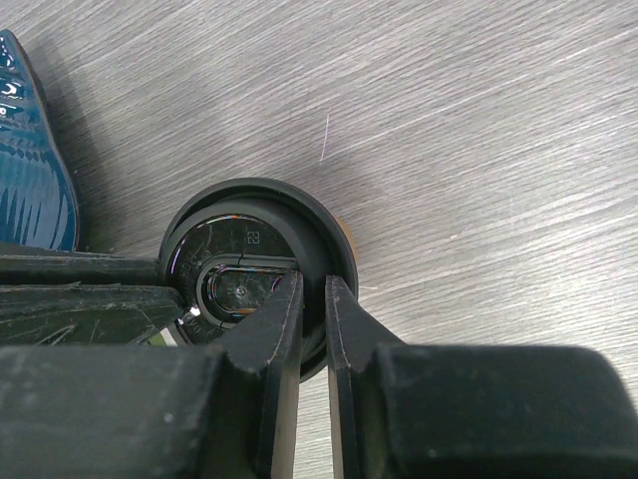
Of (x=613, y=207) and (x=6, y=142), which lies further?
(x=6, y=142)

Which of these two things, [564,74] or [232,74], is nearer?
[564,74]

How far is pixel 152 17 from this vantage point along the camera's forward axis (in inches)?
10.27

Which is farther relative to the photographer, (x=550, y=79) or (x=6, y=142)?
(x=6, y=142)

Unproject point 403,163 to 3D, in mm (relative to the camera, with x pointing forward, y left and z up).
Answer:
(230, -49, 45)

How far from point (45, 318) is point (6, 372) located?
107 millimetres

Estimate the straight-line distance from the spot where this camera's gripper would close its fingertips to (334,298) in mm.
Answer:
35

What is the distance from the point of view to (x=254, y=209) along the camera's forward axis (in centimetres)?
14.4

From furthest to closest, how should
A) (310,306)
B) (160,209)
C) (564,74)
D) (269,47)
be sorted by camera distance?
1. (160,209)
2. (269,47)
3. (564,74)
4. (310,306)

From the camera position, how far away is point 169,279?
0.515 ft

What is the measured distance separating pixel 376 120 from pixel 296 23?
3.07 inches

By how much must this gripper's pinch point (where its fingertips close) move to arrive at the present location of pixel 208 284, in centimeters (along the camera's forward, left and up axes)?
(0.4, 4.1, 0.0)

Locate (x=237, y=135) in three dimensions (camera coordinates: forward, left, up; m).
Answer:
(0.254, 0.054, 0.068)

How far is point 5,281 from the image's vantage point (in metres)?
0.13

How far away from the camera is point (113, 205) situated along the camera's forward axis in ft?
0.93

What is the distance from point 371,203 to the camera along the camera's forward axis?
0.24 metres

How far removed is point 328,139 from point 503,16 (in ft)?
0.38

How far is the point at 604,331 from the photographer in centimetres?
21.3

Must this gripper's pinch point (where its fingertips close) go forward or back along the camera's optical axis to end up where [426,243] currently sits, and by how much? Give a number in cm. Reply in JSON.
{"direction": "forward", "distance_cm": 8.2}

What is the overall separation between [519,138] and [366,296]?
0.414ft

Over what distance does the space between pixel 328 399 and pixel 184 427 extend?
0.24 metres

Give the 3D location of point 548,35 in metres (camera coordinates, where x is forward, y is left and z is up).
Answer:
(0.206, -0.121, 0.108)

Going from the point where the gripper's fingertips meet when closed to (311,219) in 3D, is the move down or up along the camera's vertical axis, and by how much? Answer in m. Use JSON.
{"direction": "up", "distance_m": 0.026}

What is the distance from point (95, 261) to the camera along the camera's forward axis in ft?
0.47

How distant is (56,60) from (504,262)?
0.34 meters

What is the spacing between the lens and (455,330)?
23.2 cm

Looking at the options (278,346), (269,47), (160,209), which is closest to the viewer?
(278,346)
